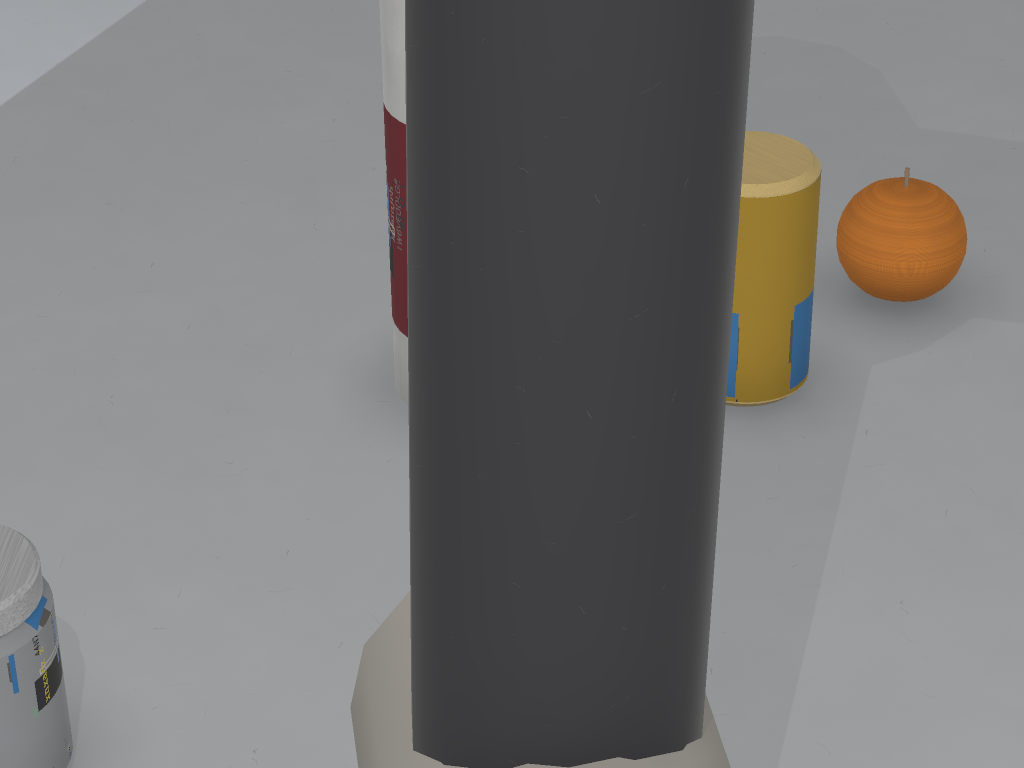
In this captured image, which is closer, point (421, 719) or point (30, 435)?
point (421, 719)

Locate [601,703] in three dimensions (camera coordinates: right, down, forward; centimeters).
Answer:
(2.2, 8.0, 60.0)

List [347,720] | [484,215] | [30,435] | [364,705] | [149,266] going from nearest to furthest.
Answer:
[484,215] < [364,705] < [347,720] < [30,435] < [149,266]

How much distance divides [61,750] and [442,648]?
14.71 inches

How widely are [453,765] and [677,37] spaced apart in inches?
8.34

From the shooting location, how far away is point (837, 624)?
3.371 ft

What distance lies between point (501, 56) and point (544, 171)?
2.8 centimetres

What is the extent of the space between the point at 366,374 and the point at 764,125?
368mm

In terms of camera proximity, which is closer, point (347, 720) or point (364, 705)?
point (364, 705)

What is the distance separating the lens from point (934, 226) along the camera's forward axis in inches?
48.40

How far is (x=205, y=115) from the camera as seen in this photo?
4.838ft

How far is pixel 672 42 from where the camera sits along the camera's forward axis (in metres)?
0.511

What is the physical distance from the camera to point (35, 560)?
90.7 cm

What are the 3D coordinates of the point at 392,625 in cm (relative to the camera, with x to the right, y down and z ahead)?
(-3.4, 7.0, 68.9)

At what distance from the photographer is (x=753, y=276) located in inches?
44.74

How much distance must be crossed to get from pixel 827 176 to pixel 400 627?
0.766m

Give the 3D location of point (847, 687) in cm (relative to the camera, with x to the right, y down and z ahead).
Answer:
(13.9, 12.6, 99.1)

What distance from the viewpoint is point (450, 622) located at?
599 millimetres

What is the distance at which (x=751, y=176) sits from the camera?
44.20 inches

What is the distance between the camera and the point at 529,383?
55.2cm

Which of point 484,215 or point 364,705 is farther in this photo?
point 364,705

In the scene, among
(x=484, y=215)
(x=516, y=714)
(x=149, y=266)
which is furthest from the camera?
(x=149, y=266)

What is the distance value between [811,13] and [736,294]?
0.513 metres
